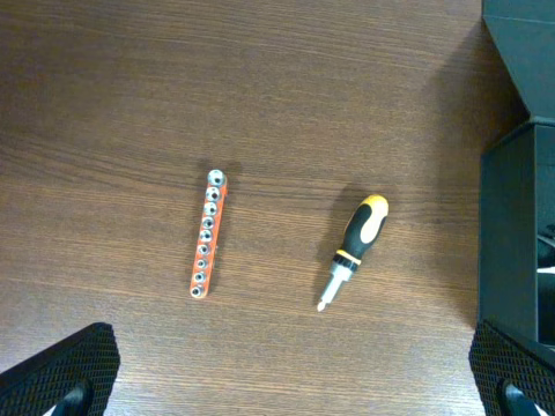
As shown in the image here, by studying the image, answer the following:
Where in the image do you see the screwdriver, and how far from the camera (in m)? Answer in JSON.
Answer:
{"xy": [353, 251], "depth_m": 0.338}

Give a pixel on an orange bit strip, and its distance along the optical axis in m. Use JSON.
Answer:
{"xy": [206, 235], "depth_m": 0.351}

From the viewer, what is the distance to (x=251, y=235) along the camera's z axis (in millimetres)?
368

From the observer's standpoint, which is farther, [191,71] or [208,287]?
[191,71]

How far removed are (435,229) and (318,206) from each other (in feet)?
0.389

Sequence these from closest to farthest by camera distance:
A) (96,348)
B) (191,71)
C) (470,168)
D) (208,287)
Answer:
1. (96,348)
2. (208,287)
3. (470,168)
4. (191,71)

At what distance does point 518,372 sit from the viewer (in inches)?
2.92

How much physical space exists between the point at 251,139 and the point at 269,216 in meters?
0.083

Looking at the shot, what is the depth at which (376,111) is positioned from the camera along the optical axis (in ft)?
1.287

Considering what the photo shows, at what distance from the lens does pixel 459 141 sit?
384 mm

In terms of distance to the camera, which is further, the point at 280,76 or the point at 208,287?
the point at 280,76

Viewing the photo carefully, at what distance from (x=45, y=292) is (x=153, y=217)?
0.120 meters

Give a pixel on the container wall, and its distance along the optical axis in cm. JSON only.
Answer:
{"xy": [504, 244], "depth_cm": 32.0}

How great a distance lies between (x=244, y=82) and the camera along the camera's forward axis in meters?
0.402

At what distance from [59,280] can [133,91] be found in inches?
7.95

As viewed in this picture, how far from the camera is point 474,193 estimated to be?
0.372 meters

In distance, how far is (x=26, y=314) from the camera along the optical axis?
358 mm

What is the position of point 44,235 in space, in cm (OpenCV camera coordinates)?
(-22.5, 2.6, 37.3)

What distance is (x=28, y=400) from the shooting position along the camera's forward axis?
2.65 inches

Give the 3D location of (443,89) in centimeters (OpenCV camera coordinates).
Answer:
(18.0, -12.9, 39.6)
